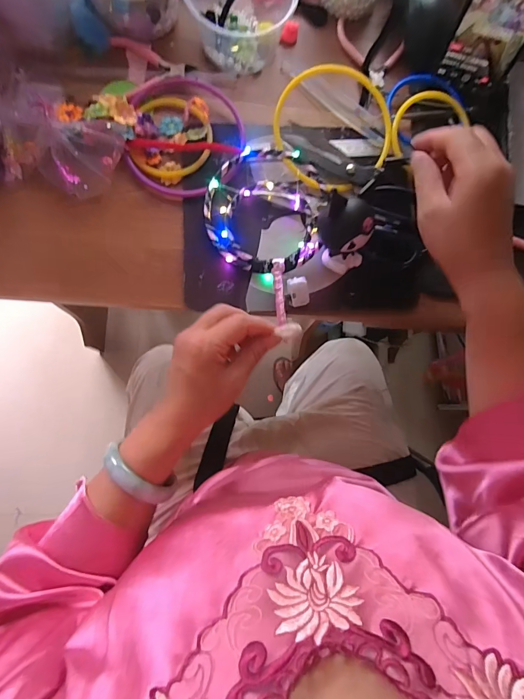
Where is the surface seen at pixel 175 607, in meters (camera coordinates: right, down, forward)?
(-0.053, 0.158, 0.227)

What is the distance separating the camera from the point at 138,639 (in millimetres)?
211

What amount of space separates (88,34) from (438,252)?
41.4 centimetres

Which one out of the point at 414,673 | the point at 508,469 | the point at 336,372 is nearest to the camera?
the point at 414,673

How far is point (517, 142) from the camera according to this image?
0.431 metres

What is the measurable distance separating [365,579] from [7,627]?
251 millimetres

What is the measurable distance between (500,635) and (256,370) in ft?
2.943

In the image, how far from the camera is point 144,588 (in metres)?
0.240

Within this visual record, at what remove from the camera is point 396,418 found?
1008 millimetres

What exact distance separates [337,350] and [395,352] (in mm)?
409

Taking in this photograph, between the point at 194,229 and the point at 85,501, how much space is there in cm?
26.9

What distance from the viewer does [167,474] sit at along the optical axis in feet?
1.047

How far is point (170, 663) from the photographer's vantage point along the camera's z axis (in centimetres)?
19.6

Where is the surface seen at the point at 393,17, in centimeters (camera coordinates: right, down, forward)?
(15.0, -37.7, 42.4)

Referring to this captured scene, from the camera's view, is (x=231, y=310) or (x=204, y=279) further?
(x=204, y=279)

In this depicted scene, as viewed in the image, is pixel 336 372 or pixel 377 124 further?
pixel 336 372

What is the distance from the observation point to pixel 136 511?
30.7 cm

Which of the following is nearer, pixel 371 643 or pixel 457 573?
pixel 371 643

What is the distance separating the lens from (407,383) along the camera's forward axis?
988mm

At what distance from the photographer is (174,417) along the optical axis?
29.3cm

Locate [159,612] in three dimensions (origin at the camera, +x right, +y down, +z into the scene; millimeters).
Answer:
(-62, 159, 225)

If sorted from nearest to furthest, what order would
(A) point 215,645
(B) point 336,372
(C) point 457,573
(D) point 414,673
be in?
1. (D) point 414,673
2. (A) point 215,645
3. (C) point 457,573
4. (B) point 336,372

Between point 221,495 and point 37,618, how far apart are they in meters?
0.155
